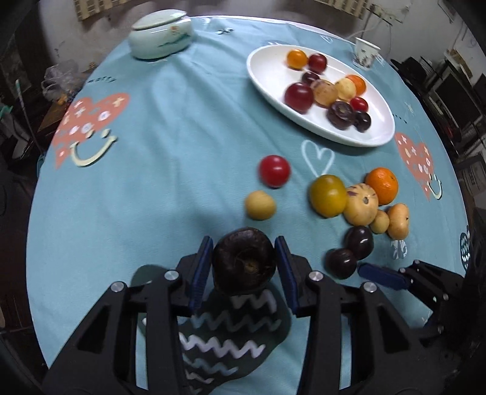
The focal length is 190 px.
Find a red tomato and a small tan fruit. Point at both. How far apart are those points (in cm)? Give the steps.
Red tomato: at (274, 171), depth ≈ 16.6 cm
Small tan fruit: at (260, 205), depth ≈ 15.5 cm
Difference across the image ≈ 3.3 cm
Depth difference = 16.6 - 15.5 = 1.1 cm
Total distance = √(difference across the image² + depth difference²) = √(3.3² + 1.1²) = 3.5 cm
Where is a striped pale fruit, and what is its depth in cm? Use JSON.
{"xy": [361, 204], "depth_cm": 15.7}
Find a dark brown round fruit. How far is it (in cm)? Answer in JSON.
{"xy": [244, 262], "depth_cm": 10.7}
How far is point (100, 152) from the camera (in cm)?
17.2
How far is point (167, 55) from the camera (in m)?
0.264
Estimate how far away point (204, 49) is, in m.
0.276
